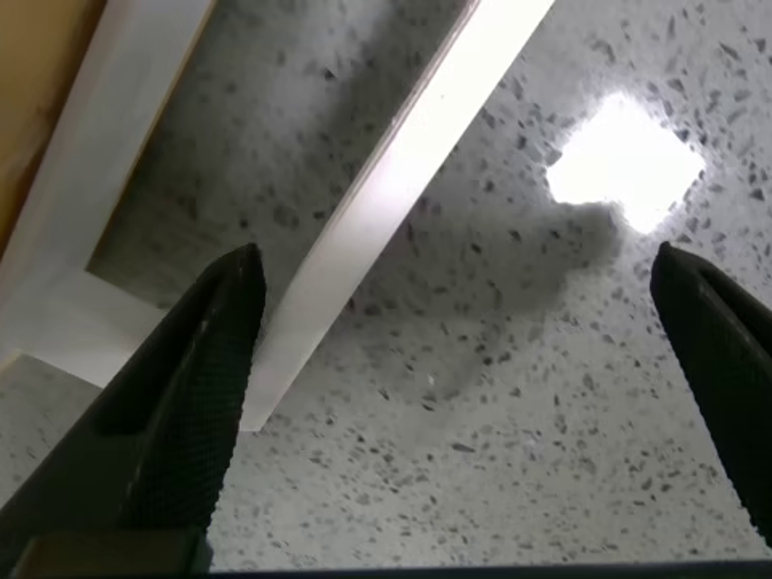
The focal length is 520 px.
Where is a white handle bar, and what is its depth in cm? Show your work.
Position in the image: (394, 177)
Edges: (353, 185), (402, 219)
Span in pixels = sqrt((402 - 353)**2 + (219 - 185)**2) = 60 px
Real span ~ 1.3 cm
Distance = focal length * real span / span in pixels = 520 * 1.3 / 60 = 11.3 cm
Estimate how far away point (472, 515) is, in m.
0.178
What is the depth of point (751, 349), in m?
0.084
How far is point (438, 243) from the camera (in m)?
0.142
